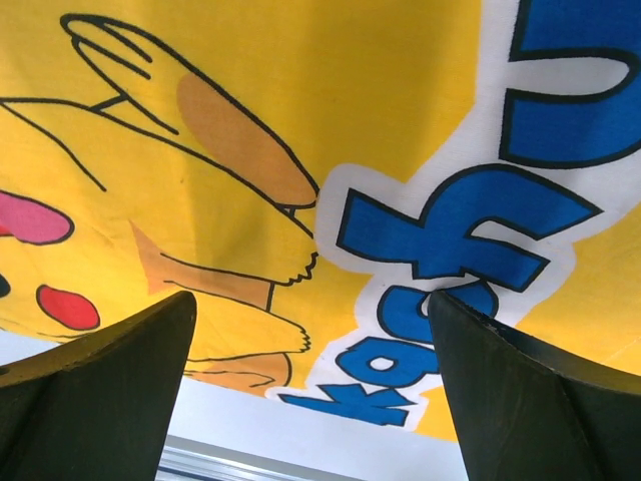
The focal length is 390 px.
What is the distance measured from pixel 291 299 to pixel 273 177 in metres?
0.059

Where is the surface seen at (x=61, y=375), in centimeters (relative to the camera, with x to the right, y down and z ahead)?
(-4.9, 2.5, 7.3)

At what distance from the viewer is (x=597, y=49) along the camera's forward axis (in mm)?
81

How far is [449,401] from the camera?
128mm

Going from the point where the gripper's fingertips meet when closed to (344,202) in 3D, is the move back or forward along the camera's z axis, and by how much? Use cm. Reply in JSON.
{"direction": "back", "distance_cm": 2.8}

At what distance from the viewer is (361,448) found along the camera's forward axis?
0.265 m

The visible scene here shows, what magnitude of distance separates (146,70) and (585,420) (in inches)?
4.79

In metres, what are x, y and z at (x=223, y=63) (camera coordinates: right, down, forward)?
(-0.024, -0.045, 0.097)

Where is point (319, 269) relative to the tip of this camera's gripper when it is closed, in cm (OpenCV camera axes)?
(0.4, -1.1, -0.5)

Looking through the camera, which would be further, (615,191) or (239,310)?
(239,310)

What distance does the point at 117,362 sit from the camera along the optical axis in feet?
0.301

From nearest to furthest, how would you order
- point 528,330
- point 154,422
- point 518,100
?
point 518,100
point 154,422
point 528,330

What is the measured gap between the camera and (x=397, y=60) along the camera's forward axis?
8.9cm

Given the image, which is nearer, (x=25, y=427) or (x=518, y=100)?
(x=25, y=427)

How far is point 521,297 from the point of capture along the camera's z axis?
0.135 meters

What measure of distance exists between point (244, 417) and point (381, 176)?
21.4 cm

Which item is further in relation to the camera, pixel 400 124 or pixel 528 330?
pixel 528 330

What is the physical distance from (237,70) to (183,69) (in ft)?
0.048

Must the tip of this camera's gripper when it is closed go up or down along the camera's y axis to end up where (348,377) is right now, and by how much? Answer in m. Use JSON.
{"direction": "down", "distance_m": 0.047}

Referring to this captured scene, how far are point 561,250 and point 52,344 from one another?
270mm

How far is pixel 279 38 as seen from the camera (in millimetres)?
90

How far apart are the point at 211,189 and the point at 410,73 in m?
0.070

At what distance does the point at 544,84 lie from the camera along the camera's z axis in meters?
0.087

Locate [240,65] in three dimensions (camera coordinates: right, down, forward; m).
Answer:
(-0.020, -0.044, 0.096)

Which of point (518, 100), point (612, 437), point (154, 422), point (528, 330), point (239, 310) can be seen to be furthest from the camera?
point (239, 310)

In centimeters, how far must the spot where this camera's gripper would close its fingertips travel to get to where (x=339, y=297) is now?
1.2

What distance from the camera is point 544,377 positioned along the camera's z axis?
0.075 m
